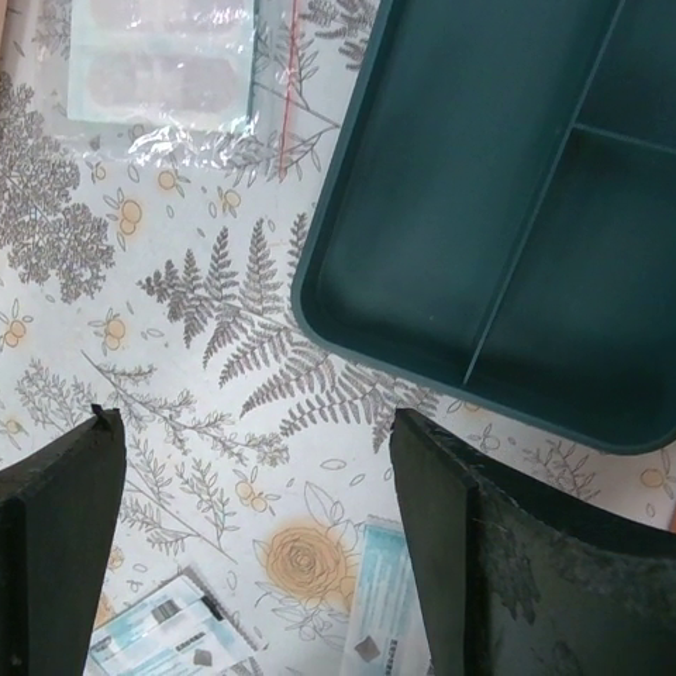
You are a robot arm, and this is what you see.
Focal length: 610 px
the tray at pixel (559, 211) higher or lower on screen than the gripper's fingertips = Higher.
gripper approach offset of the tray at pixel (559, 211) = 11.3 cm.
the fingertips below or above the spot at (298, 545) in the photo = Above.
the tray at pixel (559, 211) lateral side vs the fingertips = Right.
